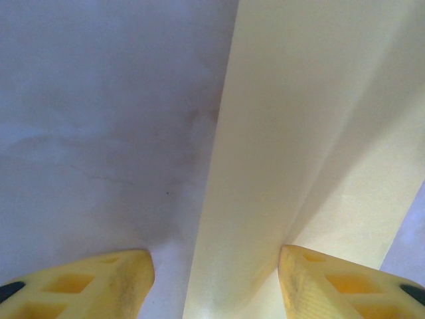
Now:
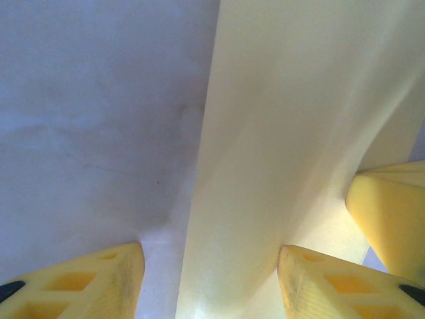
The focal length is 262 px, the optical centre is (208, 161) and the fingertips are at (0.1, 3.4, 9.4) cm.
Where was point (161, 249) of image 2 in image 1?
[171, 260]
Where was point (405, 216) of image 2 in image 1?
out of view
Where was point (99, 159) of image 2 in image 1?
[106, 171]
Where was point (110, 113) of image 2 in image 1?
[116, 122]
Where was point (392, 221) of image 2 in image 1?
out of view
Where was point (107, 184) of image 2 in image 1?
[113, 196]
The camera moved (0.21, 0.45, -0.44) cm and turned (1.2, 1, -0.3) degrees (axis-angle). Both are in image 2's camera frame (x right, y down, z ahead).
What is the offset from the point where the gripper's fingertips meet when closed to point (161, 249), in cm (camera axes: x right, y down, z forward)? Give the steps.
Match in image 1: (171, 260)
Lens distortion: small
Corrected for the turn = (171, 260) rotated by (-1.2, -1, 0.3) degrees = (165, 266)
Disparity in y = 266 − 249 = 17 px
Pixels from centre = 266 − 161 = 105 px
Depth = (focal length × move down − pixels from centre × move ahead) ÷ disparity = (262 × 0.45 − 105 × (-0.44)) ÷ 17 = (117.9 − (-46.2)) ÷ 17 = 164.1 ÷ 17 = 9.7 cm
Right of the camera = (x − centre x) × depth ÷ focal length = (161 − 208) × 9.7 ÷ 262 = -1.7 cm
Down from the camera = (y − centre y) × depth ÷ focal length = (249 − 161) × 9.7 ÷ 262 = 3.3 cm
Offset = (right, down, depth) − fingertips = (-1.7, 3.3, 9.7) − (0.1, 3.4, 9.4) = (-1.8, -0.1, 0.3) cm
Is that point where the fingertips would close? yes
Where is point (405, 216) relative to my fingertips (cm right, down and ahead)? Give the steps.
Match in image 1: out of view, so can't triangulate
Depth ≈ 7.6 cm
Right of the camera = (x − centre x) × depth ÷ focal length = (405 − 208) × 7.6 ÷ 262 = 5.7 cm
Down from the camera = (y − centre y) × depth ÷ focal length = (216 − 161) × 7.6 ÷ 262 = 1.6 cm
Offset = (right, down, depth) − fingertips = (5.7, 1.6, 7.6) − (0.1, 3.4, 9.4) = (5.6, -1.8, -1.8) cm
Is that point where the fingertips would close? no
